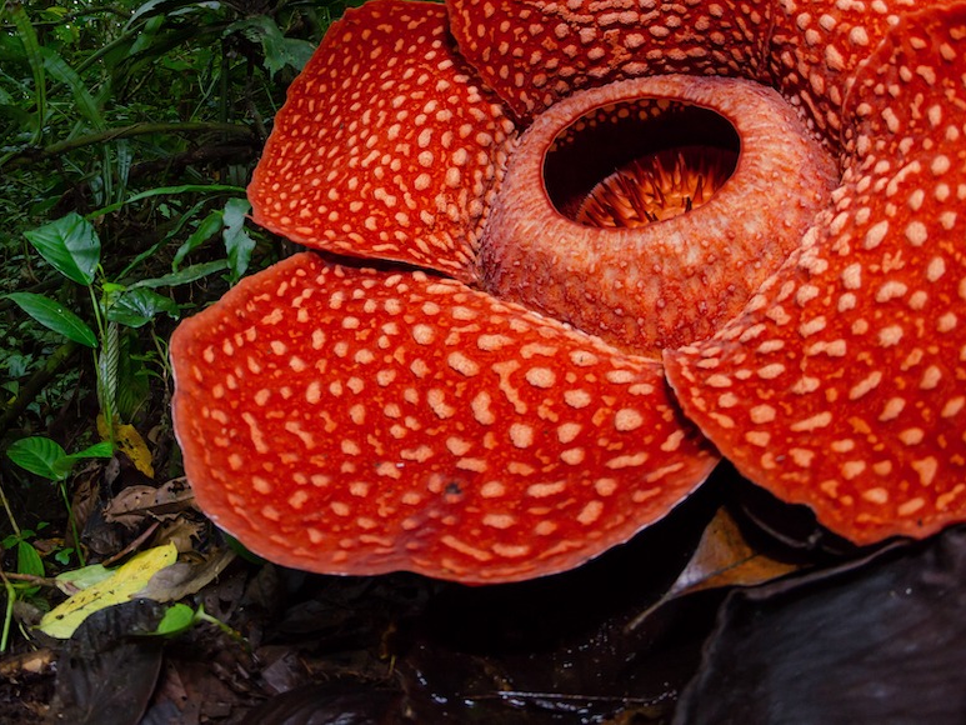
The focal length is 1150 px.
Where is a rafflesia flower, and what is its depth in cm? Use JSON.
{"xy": [674, 234], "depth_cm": 89.8}
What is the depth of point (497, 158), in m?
1.103
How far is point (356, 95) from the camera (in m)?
1.110
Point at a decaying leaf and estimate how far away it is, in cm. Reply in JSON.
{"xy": [722, 561], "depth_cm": 76.7}
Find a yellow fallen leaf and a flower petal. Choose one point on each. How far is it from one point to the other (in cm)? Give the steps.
Yellow fallen leaf: pixel (108, 591), depth ≈ 97.8 cm
Flower petal: pixel (418, 430), depth ≈ 85.0 cm
Gap across the image ≈ 31.4 cm
Depth gap = 97.8 − 85.0 = 12.8 cm
Distance = √(gap across the image² + depth gap²) = √(31.4² + 12.8²) = 33.9 cm
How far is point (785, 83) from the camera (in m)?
0.994
